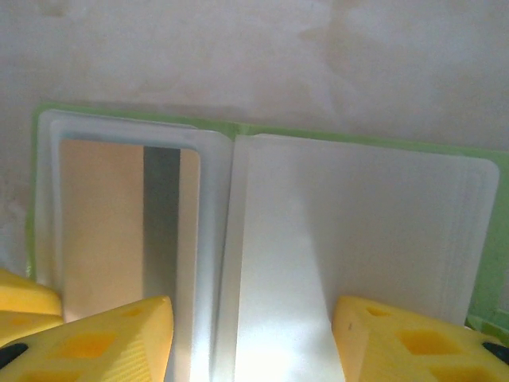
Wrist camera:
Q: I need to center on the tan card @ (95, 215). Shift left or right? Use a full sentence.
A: Horizontally, the tan card @ (95, 215) is offset from the gripper to the left.
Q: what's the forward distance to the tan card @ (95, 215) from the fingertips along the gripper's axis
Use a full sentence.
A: Only counting the approach direction, the tan card @ (95, 215) is forward of the fingertip plane by 2.1 cm.
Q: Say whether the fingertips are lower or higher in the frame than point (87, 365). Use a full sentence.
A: In the frame, the fingertips appear higher than point (87, 365).
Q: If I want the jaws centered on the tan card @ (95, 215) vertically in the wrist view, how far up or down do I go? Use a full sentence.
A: The vertical component of the tan card @ (95, 215)'s offset from the gripper axis, in the wrist image, is 2.1 cm up.
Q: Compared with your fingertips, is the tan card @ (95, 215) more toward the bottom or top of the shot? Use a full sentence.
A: The tan card @ (95, 215) is closer to the top edge than the fingertips.
